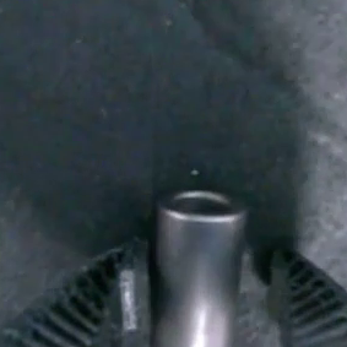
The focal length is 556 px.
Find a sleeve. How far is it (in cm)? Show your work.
Location: (200, 281)
Opposite edges: (154, 278), (238, 287)
Apparent size = sqrt((238 - 154)^2 + (287 - 278)^2) = 84 px
Real size ≈ 1.8 cm
Distance from the camera = focal length * real size / apparent size = 556 * 1.8 / 84 = 11.9 cm
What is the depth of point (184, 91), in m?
0.124
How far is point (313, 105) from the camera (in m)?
0.121
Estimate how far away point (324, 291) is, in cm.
10.7
